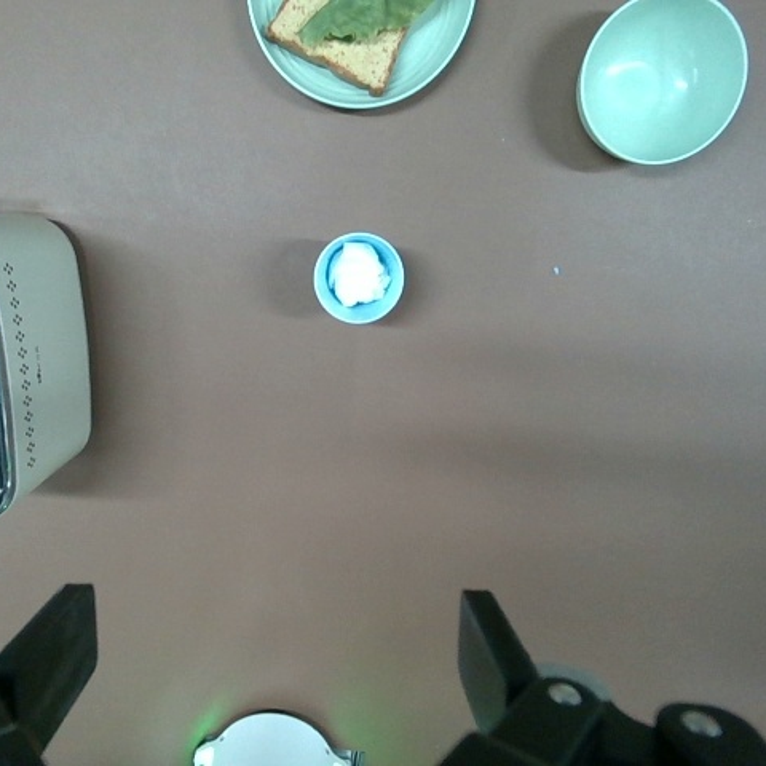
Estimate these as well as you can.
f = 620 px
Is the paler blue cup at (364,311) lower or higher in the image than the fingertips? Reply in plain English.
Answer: The paler blue cup at (364,311) is higher in the image.
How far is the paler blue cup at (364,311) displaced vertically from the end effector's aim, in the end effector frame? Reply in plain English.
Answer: Jog 3.9in up.
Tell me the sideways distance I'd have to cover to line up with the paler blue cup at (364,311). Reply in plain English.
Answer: Something like 2.1in right.
